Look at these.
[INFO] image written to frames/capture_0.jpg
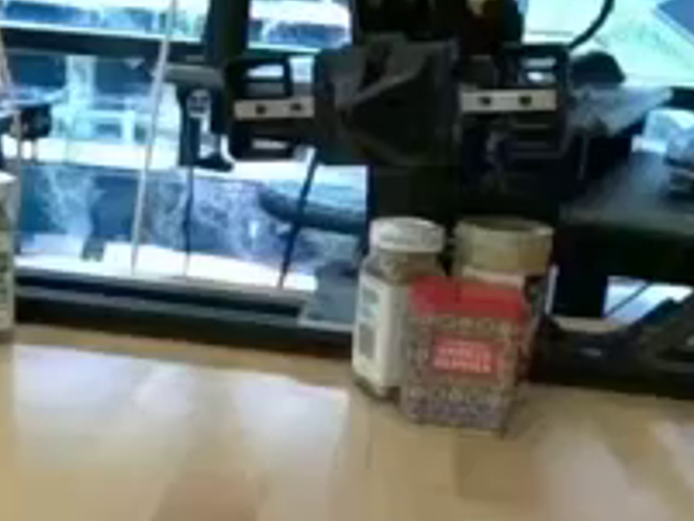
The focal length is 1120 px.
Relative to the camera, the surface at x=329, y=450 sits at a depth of 60 cm.
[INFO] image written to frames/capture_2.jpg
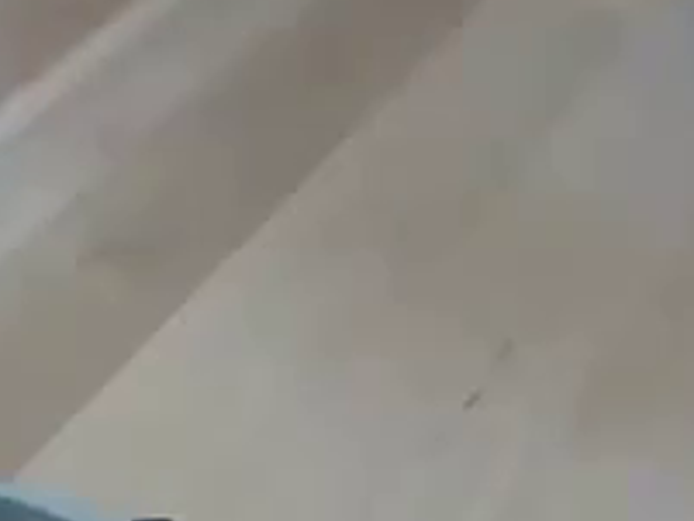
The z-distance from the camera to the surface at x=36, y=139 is 32 cm.
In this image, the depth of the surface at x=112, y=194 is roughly 31 cm.
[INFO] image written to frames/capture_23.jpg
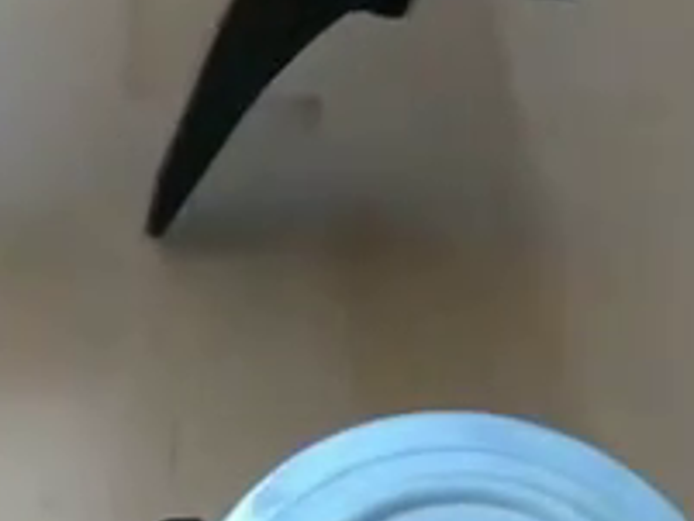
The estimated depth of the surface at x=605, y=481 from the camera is 9 cm.
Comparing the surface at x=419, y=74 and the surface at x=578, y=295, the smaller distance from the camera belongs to the surface at x=578, y=295.
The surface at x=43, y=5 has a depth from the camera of 29 cm.
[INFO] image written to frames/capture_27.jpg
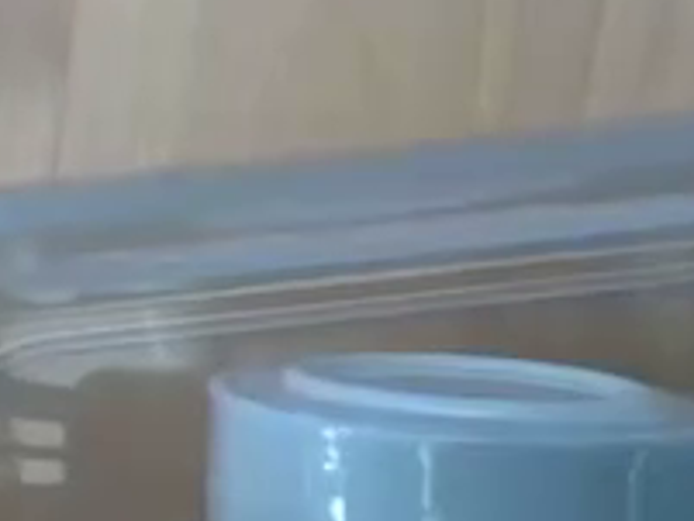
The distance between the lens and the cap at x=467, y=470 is 7 cm.
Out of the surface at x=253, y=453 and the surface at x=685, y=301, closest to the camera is the surface at x=253, y=453.
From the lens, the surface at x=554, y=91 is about 13 cm away.
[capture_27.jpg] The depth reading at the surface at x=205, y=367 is 12 cm.
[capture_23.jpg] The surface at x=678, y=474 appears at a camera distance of 22 cm.
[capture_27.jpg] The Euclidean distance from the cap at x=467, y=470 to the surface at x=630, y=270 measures 6 cm.
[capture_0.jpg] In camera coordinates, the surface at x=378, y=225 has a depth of 69 cm.
